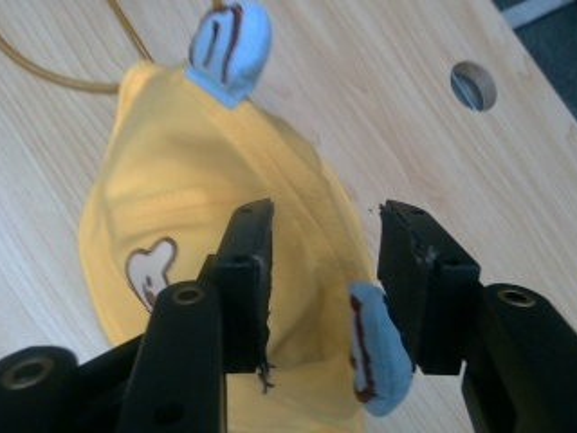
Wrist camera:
**Question:** When you look at this photo, can you tell me which of the two, pixel 80,69 or pixel 541,101, is positioned farther away from the camera that took it? Tell me briefly.
**Answer:** It would be pixel 541,101.

**Question:** Need depth of pixel 345,145 from the camera. Tell me briefly.
**Answer:** I'd say 29.9 cm.

**Question:** how far pixel 345,145 from pixel 269,221
Tell me briefly.
**Answer:** roughly 21.6 cm

**Question:** Which one's nearer, pixel 15,278 or pixel 123,352? Tell me briefly.
**Answer:** Pixel 123,352 is nearer.

**Question:** how far apart pixel 80,69 and pixel 123,352
Tell me briefly.
**Answer:** Approximately 25.0 cm.

**Question:** Not the pixel distance, the real one: how far is pixel 440,24 from pixel 15,278? Tell me briefly.
**Answer:** About 38.7 cm apart.

